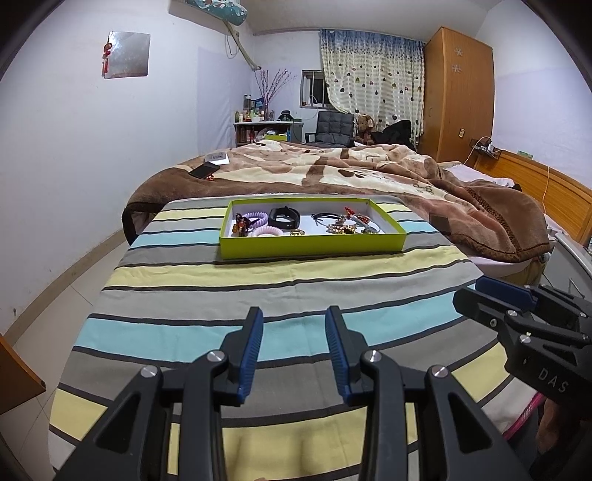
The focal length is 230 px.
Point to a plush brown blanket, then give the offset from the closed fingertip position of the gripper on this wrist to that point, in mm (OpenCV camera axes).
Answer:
[370, 177], offset (336, -366, 779)

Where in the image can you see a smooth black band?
[284,217]

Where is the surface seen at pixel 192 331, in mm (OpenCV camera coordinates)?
(-97, 75, 197)

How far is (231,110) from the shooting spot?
2186 millimetres

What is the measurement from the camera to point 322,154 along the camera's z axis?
1332mm

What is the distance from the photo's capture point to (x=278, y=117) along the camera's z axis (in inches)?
99.01

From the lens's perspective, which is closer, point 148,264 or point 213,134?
point 148,264

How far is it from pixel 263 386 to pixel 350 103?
9.353ft

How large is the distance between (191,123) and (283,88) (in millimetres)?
1391

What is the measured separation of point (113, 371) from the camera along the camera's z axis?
13.9 centimetres

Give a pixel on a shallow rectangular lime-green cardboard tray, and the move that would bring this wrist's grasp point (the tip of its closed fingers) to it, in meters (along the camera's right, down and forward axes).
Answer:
(313, 247), offset (0.027, -0.044, 0.178)

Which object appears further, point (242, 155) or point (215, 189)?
point (242, 155)

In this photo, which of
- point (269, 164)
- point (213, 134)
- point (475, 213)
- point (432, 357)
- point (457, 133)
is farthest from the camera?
point (213, 134)

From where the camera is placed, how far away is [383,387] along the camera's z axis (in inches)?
2.38

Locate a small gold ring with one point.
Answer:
(297, 232)

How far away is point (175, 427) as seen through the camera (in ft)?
0.368

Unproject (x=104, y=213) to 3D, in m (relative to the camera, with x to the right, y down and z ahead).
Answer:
(-1.237, -0.268, 1.095)

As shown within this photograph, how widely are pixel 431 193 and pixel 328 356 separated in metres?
1.011

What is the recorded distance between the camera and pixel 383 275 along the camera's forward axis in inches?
11.18

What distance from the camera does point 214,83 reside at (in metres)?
1.742

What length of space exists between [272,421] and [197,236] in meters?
0.299
